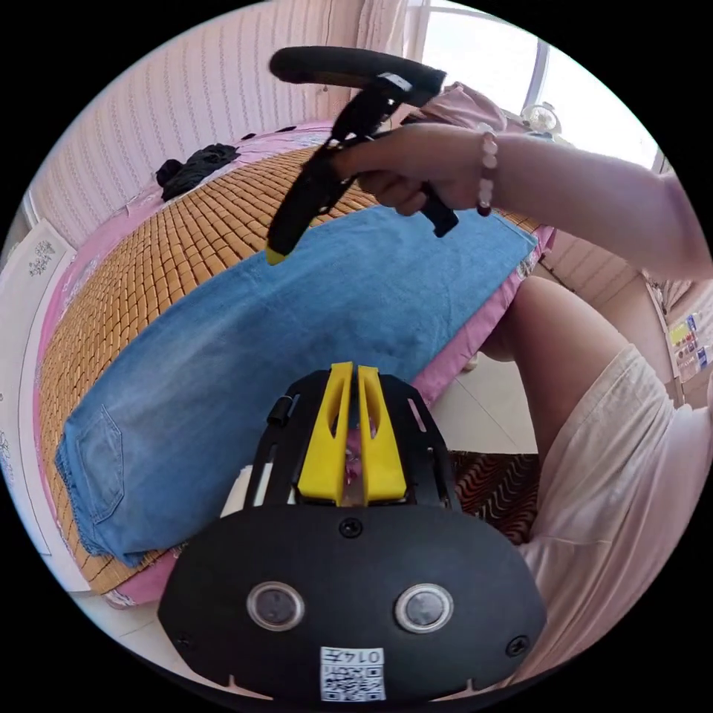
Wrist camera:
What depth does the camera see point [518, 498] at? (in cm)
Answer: Around 19.7 cm.
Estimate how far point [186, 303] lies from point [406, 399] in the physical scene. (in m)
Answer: Around 0.287 m.
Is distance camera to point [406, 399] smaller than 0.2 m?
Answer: Yes.
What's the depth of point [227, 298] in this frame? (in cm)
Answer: Around 21.6 cm.
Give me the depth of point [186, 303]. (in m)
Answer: Around 0.209 m.
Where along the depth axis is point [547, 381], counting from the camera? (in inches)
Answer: Around 8.4 in.
